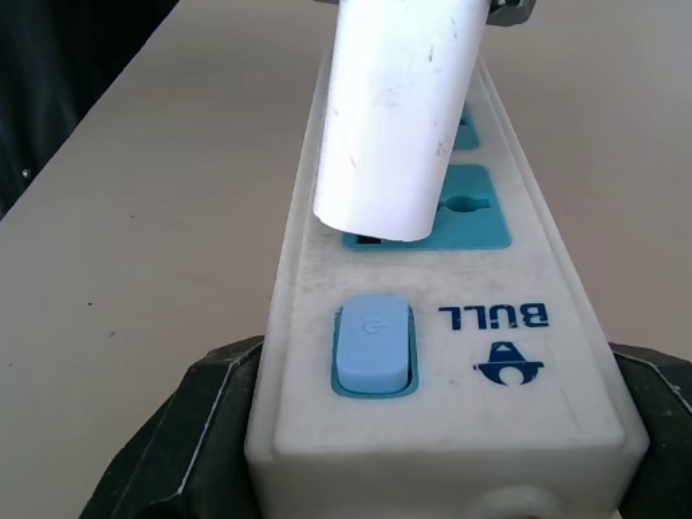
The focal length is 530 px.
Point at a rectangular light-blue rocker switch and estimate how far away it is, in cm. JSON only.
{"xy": [370, 345], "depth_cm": 7.7}
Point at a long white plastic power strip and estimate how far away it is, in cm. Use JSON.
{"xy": [439, 384], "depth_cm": 7.6}
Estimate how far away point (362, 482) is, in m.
0.071
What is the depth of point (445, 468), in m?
0.070
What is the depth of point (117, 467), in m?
0.063
